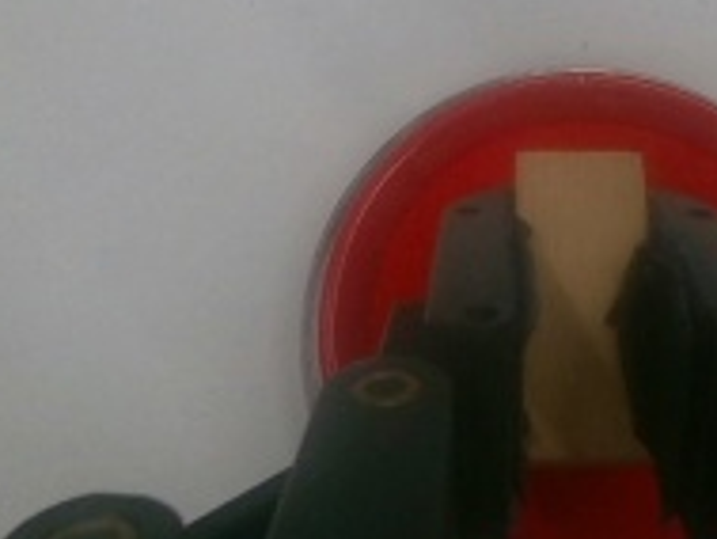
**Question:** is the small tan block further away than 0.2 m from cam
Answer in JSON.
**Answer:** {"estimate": false}

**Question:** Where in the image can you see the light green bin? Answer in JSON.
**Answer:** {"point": null}

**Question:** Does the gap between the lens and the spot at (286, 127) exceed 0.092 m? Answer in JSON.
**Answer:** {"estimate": true}

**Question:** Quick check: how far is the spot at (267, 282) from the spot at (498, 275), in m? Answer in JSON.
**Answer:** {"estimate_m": 0.055}

